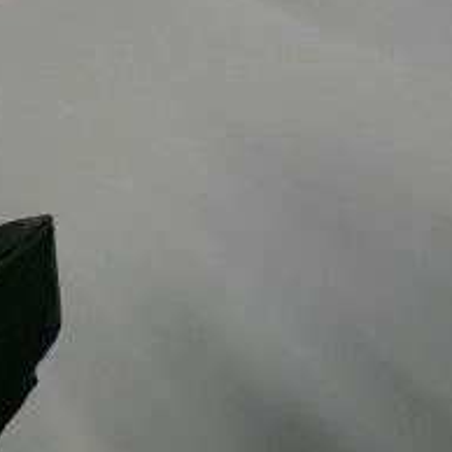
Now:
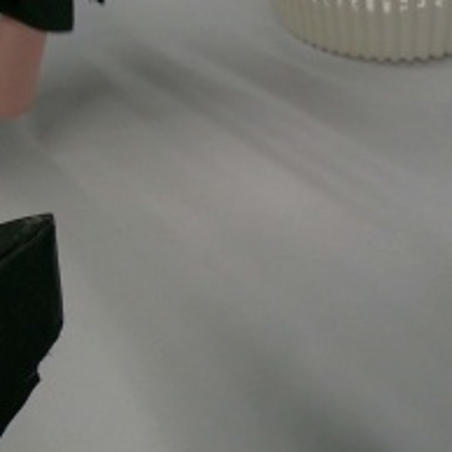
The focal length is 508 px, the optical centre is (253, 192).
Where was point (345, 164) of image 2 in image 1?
[311, 53]
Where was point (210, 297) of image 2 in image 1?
[165, 183]
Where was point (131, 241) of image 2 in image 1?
[78, 131]
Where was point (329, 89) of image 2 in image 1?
out of view
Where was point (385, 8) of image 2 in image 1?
out of view
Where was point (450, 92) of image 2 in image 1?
out of view
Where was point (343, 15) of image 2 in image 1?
out of view
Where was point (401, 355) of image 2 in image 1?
[366, 234]
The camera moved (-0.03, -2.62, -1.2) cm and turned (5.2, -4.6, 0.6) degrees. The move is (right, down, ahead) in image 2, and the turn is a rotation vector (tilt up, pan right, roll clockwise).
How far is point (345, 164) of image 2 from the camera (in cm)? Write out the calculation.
In image 1: (311, 53)
Lens distortion: small
With the camera's turn undone = (311, 53) rotated by (-5.2, 4.6, -0.6) degrees = (350, 99)
Shift in y = 99 - 164 = -65 px
Pixels from centre = 99 - 192 = -93 px
Depth = (focal length · move down - pixels from centre · move ahead) / shift = (508 · (-2.62) - (-93) · (-1.2)) / (-65) = (-1330.96 - 111.6) / (-65) = -1442.56 / (-65) = 22.2 cm
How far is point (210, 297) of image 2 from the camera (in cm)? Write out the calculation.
In image 1: (165, 183)
Lens distortion: small
With the camera's turn undone = (165, 183) rotated by (-5.2, 4.6, -0.6) degrees = (207, 230)
Shift in y = 230 - 297 = -67 px
Pixels from centre = 230 - 192 = 38 px
Depth = (focal length · move down - pixels from centre · move ahead) / shift = (508 · (-2.62) - 38 · (-1.2)) / (-67) = (-1330.96 - (-45.6)) / (-67) = -1285.36 / (-67) = 19.2 cm
